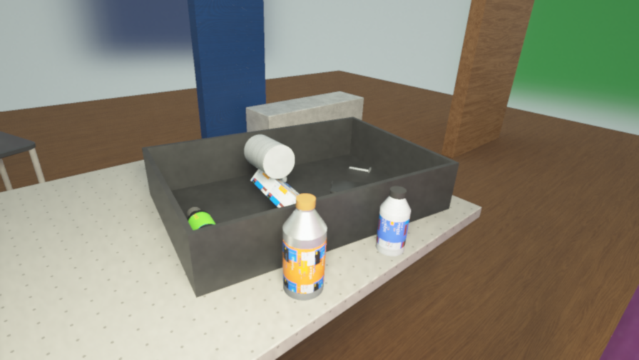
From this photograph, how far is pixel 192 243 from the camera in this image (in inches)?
21.99

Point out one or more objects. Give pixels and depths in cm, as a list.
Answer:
- bottle (393,223): 68.9 cm
- mug (269,156): 74.5 cm

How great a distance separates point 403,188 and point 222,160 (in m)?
0.488

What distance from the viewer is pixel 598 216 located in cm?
238.0

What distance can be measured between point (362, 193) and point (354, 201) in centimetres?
2.3

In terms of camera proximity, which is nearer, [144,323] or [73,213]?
[144,323]

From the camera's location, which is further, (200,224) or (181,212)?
(200,224)

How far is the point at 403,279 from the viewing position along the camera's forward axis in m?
1.766

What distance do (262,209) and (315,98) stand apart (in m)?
1.923

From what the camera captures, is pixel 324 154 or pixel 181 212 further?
pixel 324 154

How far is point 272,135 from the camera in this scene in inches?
39.72

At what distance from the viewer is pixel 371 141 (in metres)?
1.080

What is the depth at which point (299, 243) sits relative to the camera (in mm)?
557

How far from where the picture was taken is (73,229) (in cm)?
75.8

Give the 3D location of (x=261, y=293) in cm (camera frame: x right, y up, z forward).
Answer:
(-9.6, -18.6, 61.6)

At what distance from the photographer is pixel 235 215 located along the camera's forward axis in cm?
82.6

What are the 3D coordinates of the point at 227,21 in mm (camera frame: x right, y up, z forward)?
(-544, 930, 2202)

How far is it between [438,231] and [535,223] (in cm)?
180.9
